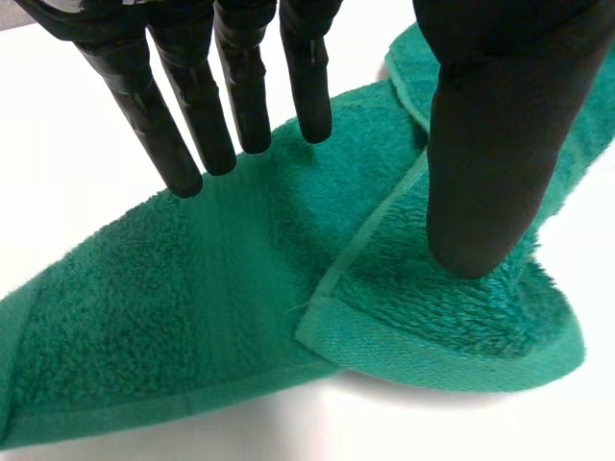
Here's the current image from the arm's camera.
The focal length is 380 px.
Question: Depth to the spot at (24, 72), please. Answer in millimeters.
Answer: 378 mm or so.

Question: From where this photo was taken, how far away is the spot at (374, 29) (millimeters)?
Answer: Its depth is about 382 mm.

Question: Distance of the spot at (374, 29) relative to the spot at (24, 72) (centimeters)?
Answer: roughly 35.7 cm

